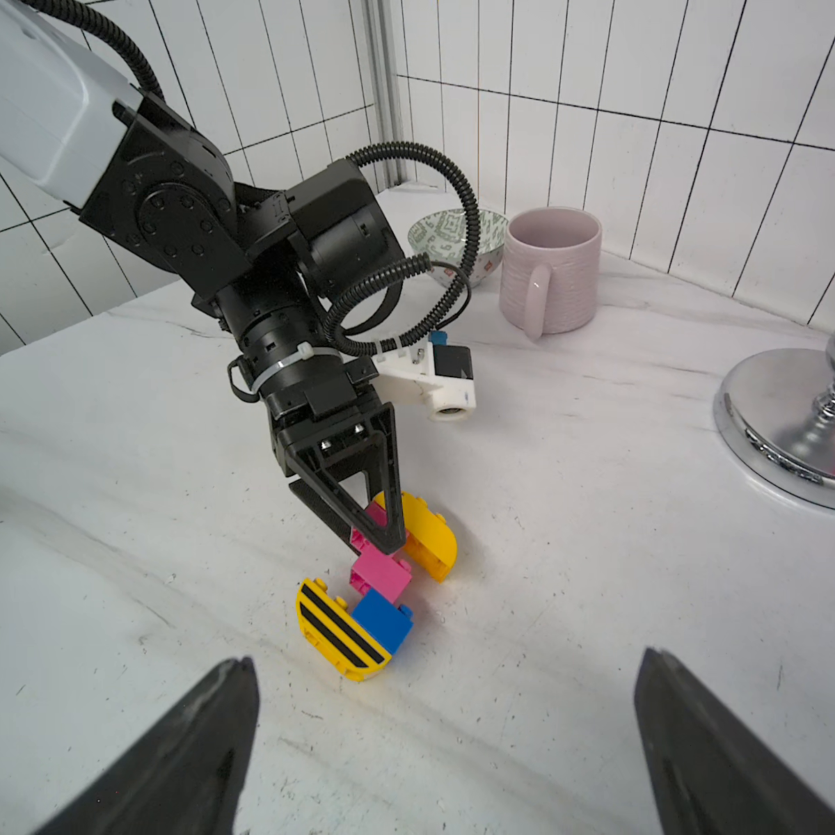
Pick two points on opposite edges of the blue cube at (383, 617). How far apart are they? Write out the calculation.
True size ≈ 3.2 cm
Edge pixels: (361, 600), (406, 636)
Size in pixels = sqrt((406 - 361)^2 + (636 - 600)^2) = 58 px
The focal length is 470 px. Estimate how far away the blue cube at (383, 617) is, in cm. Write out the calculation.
Depth = focal length * true size / size in pixels = 470 * 3.2 / 58 = 25.9 cm
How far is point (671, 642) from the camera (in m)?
0.277
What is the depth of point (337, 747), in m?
0.252
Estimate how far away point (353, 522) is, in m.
0.269
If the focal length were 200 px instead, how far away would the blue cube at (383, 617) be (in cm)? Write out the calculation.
Depth = focal length * true size / size in pixels = 200 * 3.2 / 58 = 11.0 cm
